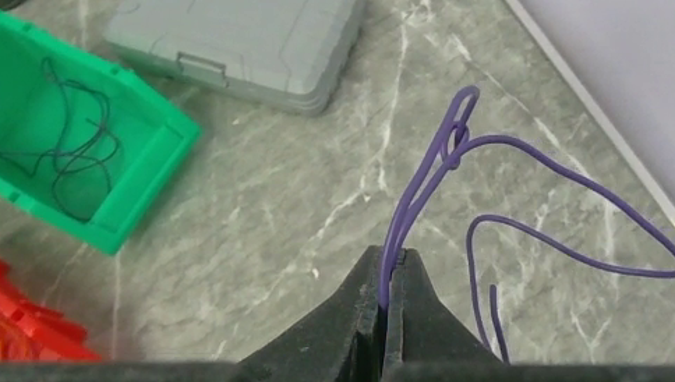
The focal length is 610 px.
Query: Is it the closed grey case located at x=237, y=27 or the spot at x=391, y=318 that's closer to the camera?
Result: the spot at x=391, y=318
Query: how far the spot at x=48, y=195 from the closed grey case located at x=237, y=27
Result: roughly 209 millimetres
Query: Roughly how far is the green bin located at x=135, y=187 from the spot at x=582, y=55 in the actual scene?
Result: roughly 390 millimetres
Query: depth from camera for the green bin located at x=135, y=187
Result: roughly 478 millimetres
